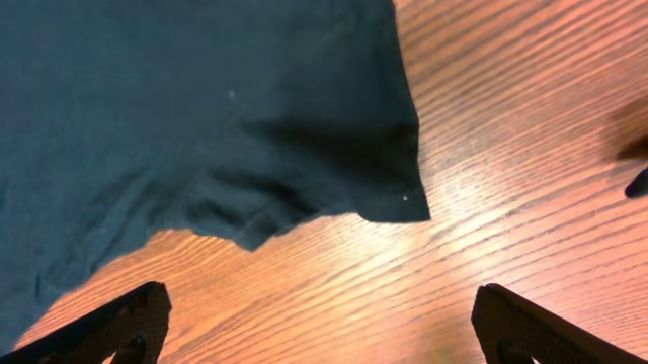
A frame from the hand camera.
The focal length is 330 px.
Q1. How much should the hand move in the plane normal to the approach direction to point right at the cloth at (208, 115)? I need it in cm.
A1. 6.5 left; 2.8 up

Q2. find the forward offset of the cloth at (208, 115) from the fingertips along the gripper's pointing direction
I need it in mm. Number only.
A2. 112

